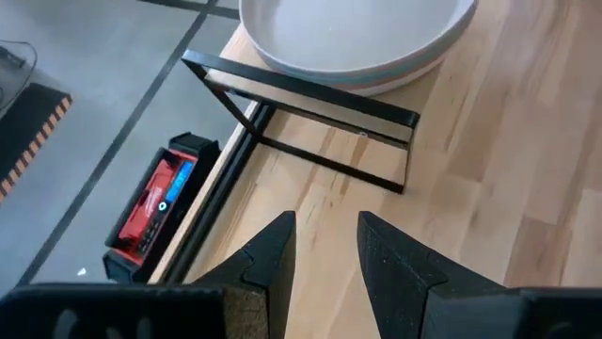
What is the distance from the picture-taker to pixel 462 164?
34.4 centimetres

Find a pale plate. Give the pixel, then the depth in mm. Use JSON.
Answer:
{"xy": [357, 38], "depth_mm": 254}

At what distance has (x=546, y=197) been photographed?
31.1 centimetres

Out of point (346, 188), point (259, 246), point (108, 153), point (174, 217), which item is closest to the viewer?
point (259, 246)

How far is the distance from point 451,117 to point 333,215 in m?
0.187

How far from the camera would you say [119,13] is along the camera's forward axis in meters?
2.089

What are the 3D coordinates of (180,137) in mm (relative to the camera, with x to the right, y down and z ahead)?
(-424, -121, 1047)

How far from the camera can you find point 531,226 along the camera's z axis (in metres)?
0.304

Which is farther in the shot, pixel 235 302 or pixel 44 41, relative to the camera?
pixel 44 41

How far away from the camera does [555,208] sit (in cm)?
30.5

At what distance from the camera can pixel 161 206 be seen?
0.960 metres

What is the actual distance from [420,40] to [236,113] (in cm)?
20.3

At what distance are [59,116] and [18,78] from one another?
622 millimetres

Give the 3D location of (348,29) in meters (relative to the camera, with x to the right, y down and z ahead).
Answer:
(0.039, -0.122, 0.260)

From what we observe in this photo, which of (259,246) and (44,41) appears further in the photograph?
(44,41)

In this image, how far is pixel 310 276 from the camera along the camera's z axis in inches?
13.35

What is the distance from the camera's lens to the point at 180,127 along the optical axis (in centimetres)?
158.1
